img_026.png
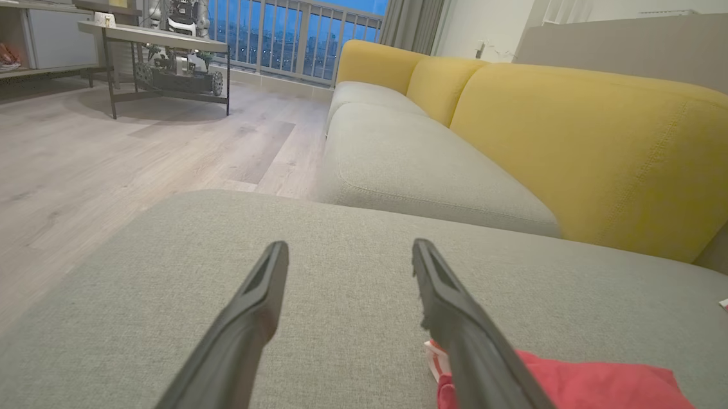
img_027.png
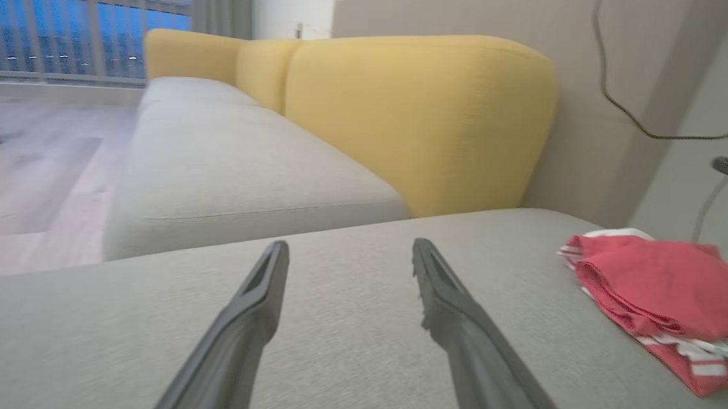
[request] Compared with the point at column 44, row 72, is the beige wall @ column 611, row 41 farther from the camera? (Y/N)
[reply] N
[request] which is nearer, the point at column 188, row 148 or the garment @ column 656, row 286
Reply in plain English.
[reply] The point at column 188, row 148 and the garment @ column 656, row 286 differ in depth, and the closer of them is the garment @ column 656, row 286.
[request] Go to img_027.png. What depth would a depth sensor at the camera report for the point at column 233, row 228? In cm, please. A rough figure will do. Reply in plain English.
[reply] Looking through the camera, the point at column 233, row 228 is about 50 centimetres away.
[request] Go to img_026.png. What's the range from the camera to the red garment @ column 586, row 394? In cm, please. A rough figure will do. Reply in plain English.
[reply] From the lens, the red garment @ column 586, row 394 is about 21 centimetres away.
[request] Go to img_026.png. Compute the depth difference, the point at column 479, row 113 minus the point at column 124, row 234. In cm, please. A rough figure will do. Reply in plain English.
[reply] Compared with the point at column 124, row 234, the point at column 479, row 113 is farther from the lens by 100 centimetres.
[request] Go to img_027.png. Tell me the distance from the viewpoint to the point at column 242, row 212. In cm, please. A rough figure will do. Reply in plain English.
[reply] The distance from the camera to the point at column 242, row 212 is 51 centimetres.
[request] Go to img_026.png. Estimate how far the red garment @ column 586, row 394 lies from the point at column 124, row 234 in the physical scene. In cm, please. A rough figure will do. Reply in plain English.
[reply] The distance of the point at column 124, row 234 from the red garment @ column 586, row 394 is about 45 centimetres.
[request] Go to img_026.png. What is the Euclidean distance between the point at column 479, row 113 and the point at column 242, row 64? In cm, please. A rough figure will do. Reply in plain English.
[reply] The straight-line distance between the point at column 479, row 113 and the point at column 242, row 64 is 288 centimetres.
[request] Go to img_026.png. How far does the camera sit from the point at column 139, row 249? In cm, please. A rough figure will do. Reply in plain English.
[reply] Seen from the camera, the point at column 139, row 249 lies at a depth of 31 centimetres.
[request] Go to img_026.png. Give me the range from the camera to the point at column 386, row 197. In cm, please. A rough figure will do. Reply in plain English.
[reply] The point at column 386, row 197 appears at a camera distance of 67 centimetres.
